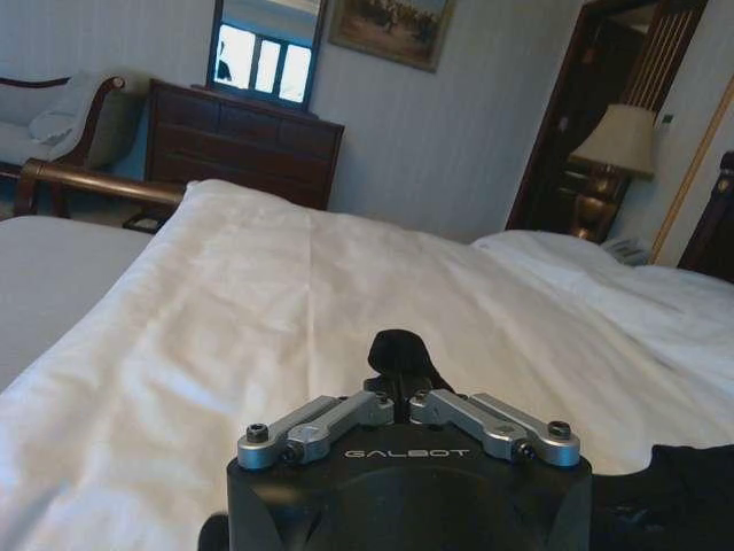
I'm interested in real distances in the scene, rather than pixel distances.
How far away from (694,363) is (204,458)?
36.10 inches

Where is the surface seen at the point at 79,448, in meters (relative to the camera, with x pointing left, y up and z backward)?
(0.238, -0.137, -0.368)

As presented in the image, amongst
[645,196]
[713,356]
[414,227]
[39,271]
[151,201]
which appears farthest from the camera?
[414,227]

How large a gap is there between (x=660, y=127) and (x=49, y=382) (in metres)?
2.839

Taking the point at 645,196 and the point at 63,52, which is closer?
the point at 645,196

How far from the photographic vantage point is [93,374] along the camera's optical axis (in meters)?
0.457

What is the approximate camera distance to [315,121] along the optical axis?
279.9 cm

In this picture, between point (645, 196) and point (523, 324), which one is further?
point (645, 196)

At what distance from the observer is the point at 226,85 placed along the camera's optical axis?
3.038 m

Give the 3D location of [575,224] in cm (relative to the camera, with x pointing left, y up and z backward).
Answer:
(-114.3, 31.8, -251.8)

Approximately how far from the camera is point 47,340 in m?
0.772

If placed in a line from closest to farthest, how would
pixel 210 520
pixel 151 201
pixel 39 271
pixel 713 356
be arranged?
pixel 210 520
pixel 713 356
pixel 39 271
pixel 151 201

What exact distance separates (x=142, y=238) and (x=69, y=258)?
0.271 m

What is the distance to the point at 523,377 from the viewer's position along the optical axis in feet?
2.295

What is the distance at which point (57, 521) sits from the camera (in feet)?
1.011

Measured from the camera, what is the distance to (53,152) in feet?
7.942

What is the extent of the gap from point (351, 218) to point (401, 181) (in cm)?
215.3

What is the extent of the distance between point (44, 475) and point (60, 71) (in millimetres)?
3414

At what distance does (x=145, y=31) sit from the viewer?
287.1cm

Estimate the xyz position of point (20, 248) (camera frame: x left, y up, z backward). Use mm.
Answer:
(840, 79, -1078)

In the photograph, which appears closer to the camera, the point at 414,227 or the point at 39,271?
the point at 39,271

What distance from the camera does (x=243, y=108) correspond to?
2.698 m

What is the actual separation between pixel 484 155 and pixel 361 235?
260.6cm
